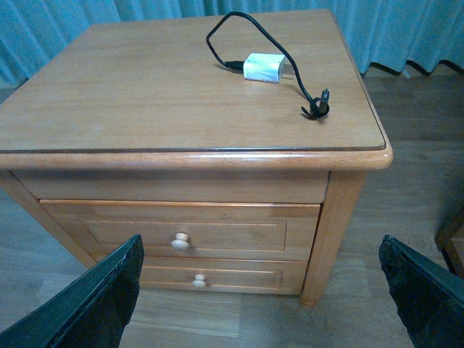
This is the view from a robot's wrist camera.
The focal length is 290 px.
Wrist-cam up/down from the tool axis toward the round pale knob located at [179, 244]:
down
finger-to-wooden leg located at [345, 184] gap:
9.3 inches
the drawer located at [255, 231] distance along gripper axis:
8.9 inches
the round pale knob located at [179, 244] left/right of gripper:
left
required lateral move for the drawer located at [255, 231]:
right
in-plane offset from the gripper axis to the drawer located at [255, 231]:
right: 0.9 inches, down: 7.5 inches
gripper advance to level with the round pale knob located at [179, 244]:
8.7 inches
